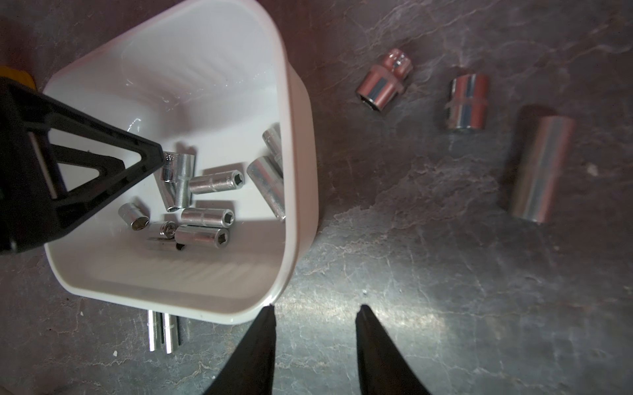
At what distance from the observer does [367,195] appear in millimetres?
153

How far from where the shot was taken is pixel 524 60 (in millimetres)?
120

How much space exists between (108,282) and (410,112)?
0.843ft

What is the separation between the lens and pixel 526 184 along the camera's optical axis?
111 mm

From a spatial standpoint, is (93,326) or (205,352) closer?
(205,352)

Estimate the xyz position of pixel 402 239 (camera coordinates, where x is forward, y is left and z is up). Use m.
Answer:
(0.146, -0.059, -0.027)

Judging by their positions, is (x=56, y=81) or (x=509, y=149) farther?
(x=56, y=81)

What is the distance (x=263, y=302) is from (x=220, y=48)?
14.9 cm

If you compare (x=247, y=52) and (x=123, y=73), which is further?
(x=123, y=73)

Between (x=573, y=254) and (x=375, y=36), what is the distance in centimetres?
16.1

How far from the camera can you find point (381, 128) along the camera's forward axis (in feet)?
0.486

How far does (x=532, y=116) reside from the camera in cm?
11.9

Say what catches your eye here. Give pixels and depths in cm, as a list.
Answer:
- short socket [173,167]: 20.6 cm

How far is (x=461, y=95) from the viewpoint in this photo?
117 millimetres

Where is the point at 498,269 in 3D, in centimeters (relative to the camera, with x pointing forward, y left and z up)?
(12.7, -10.7, -4.0)

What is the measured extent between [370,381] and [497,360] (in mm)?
108

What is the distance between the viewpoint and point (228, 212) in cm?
19.0

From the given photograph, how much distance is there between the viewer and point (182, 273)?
0.182 meters
